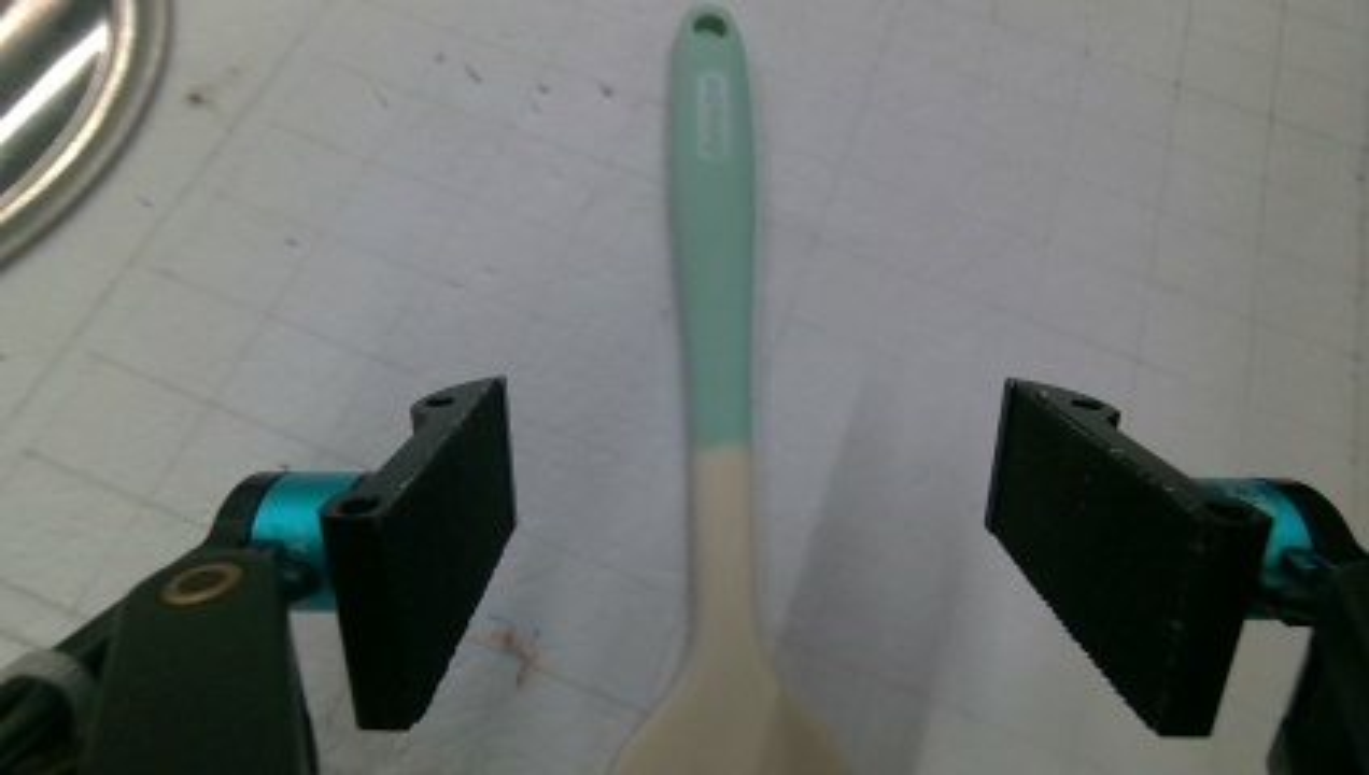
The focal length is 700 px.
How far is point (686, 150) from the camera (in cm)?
15.4
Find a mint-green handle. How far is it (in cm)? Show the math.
Position in the image: (711, 92)
Edges: (673, 227), (753, 227)
Span in pixels = 753 − 673 = 80 px
Actual span ≈ 1.7 cm
Depth = focal length × actual span / span in pixels = 700 × 1.7 / 80 = 14.9 cm
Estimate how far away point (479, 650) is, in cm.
11.8
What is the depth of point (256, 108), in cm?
15.2
